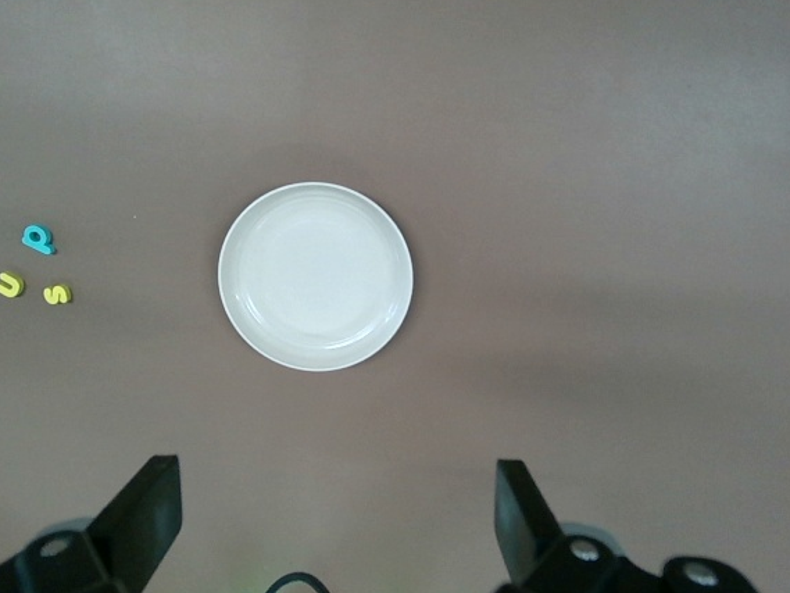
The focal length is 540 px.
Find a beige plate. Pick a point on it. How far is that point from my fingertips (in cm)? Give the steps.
Where the fingertips would meet: pixel (343, 471), depth ≈ 16.4 cm
Beige plate: pixel (317, 277), depth ≈ 57.1 cm
Ahead = object depth - fingertip depth = 57.1 - 16.4 = 40.7 cm
Right of the fingertips ≈ -5.4 cm
Down from the fingertips ≈ -5.8 cm
Total distance = √(ahead² + right² + down²) = √(40.7² + (-5.4)² + (-5.8)²) = 41.5 cm
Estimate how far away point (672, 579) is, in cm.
9.6
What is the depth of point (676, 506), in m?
0.63
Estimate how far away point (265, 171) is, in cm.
55.0
